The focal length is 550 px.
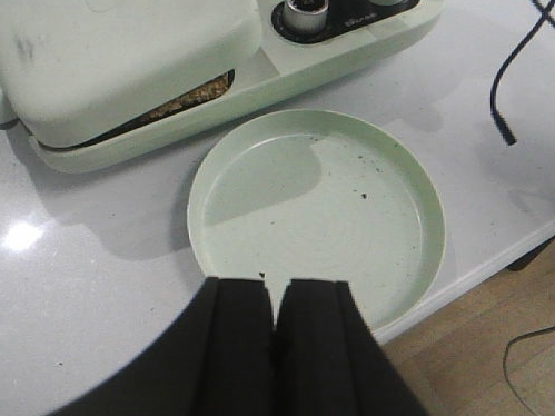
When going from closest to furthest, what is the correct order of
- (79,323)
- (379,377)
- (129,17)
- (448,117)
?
(379,377) < (129,17) < (79,323) < (448,117)

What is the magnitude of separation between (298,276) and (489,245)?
149 millimetres

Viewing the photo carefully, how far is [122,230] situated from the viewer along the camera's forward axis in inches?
15.44

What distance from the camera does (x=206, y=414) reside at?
76 millimetres

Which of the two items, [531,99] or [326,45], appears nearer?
[326,45]

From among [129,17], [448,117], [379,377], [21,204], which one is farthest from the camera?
[448,117]

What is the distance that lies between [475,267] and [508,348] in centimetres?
83.4

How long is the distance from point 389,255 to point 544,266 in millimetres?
974

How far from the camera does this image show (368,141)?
435mm

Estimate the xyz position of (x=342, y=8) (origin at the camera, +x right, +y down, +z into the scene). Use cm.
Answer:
(5.1, -15.8, 43.1)

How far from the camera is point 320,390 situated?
3.19 inches

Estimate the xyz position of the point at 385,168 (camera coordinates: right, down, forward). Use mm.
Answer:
(85, -31, 431)

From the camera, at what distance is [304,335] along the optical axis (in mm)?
95

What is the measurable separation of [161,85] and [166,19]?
0.130ft

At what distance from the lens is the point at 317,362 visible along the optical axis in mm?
87

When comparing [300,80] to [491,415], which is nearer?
[300,80]

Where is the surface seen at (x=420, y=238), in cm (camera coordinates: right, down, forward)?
(10.6, 2.2, 40.5)

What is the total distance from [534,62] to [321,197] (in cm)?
25.6

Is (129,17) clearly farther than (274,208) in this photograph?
No

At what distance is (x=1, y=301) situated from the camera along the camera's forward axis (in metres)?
0.361

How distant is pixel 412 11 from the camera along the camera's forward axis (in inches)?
17.32

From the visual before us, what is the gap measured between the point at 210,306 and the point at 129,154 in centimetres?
29.7

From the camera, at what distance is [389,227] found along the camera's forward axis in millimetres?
408
